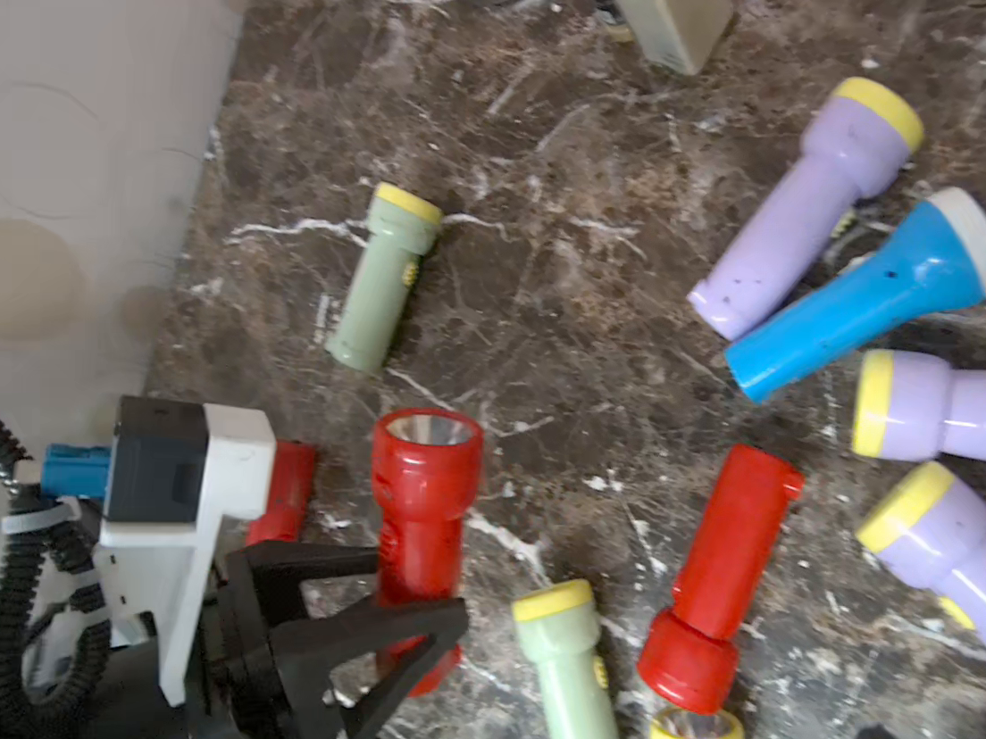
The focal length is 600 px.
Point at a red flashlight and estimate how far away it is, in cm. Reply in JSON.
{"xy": [689, 660], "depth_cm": 28.4}
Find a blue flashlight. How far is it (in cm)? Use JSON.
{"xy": [939, 266], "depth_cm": 24.9}
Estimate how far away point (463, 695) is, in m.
0.390
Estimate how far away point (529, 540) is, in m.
0.378
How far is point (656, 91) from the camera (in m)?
0.363
